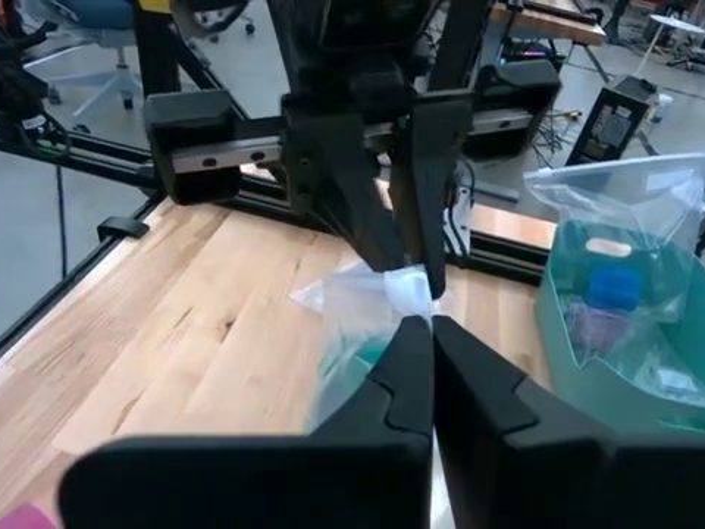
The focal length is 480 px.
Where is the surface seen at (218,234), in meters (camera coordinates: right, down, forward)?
(-0.180, -0.041, 0.652)

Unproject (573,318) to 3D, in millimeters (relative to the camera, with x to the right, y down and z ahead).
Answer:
(271, 66, 567)

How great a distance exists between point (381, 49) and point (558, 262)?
479mm

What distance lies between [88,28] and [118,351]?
192.4 cm

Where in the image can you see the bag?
[409, 291]

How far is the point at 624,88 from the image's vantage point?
7.523ft

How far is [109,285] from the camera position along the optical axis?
0.553 metres

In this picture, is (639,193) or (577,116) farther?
(577,116)

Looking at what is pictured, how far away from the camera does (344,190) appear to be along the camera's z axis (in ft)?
0.612

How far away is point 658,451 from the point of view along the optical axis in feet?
0.110

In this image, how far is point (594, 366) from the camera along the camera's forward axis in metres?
0.436

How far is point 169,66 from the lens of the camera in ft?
1.939

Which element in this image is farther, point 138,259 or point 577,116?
point 577,116

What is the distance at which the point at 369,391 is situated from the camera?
0.228 feet

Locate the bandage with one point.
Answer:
(363, 356)

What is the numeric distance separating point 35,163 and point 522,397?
226.4 cm

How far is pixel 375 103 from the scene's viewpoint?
7.45 inches

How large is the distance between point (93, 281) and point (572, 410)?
0.586 meters
